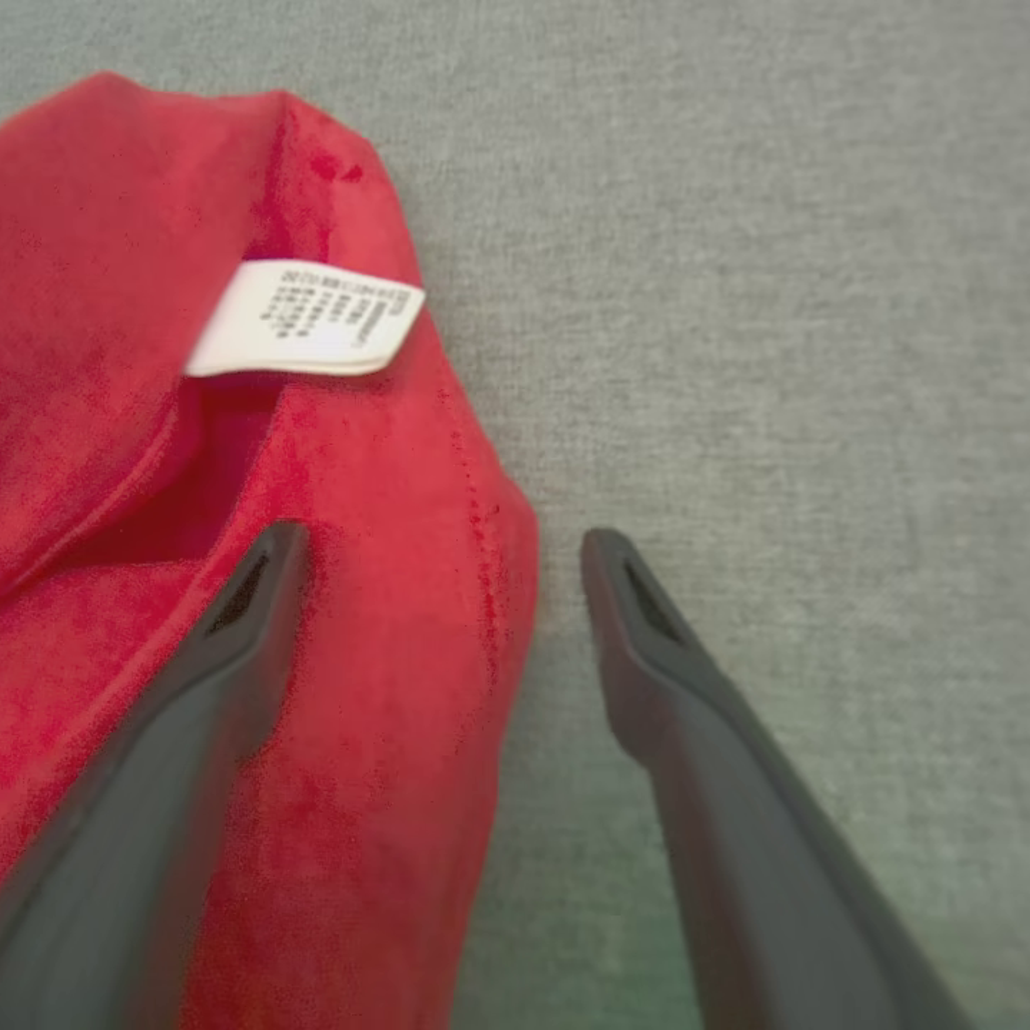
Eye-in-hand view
The small white label length?
Answer:
32 mm
Camera distance of the small white label?
Answer:
105 mm
